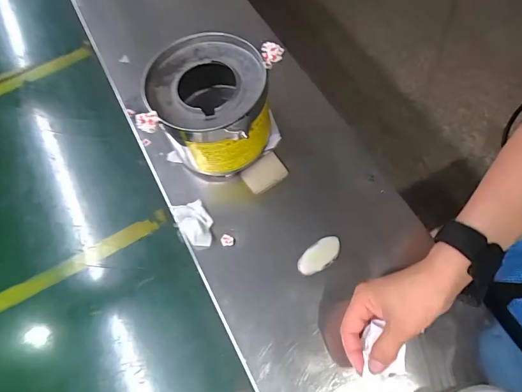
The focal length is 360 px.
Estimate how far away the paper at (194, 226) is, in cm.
45.9
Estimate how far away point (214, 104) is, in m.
0.407
